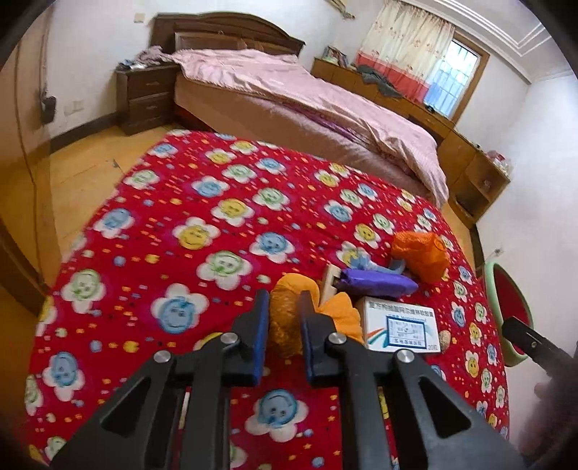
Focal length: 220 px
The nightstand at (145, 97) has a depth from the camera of 1098mm.
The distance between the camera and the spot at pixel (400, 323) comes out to 165mm.
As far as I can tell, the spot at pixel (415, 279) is 239mm from the camera.
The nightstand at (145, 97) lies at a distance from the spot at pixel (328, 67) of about 2827mm.
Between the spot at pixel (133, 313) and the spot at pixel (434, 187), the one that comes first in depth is the spot at pixel (133, 313).
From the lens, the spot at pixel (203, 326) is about 142mm away.
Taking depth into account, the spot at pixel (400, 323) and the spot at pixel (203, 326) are 161mm apart.
